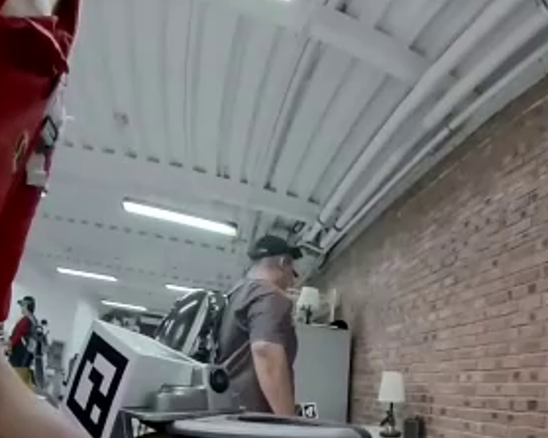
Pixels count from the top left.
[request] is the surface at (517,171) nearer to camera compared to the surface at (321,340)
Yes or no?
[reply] Yes
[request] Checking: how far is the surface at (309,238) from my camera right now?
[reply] 3.50 meters
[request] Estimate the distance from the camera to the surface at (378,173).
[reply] 2.17 meters
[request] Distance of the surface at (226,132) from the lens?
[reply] 2.93 meters
